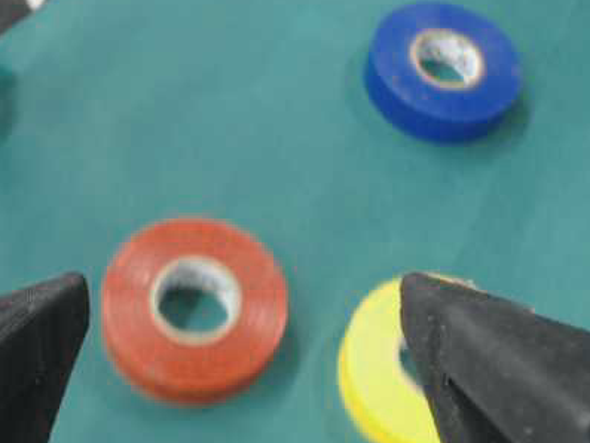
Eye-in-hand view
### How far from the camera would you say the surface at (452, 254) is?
429 mm

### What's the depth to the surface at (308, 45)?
480 mm

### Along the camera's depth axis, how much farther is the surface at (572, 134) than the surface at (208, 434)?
115 mm

